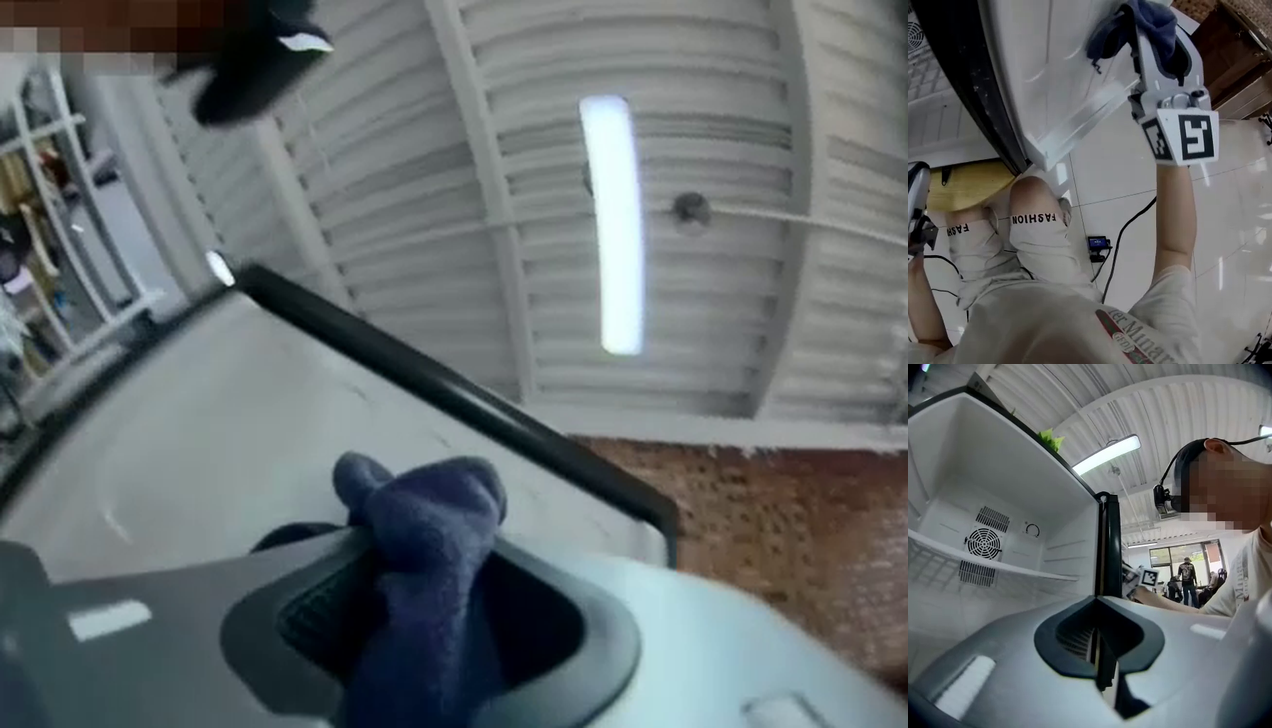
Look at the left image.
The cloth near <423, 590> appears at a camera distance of 0.07 m.
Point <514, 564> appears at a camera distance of 0.07 m.
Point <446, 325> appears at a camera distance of 2.14 m.
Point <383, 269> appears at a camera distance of 2.05 m.
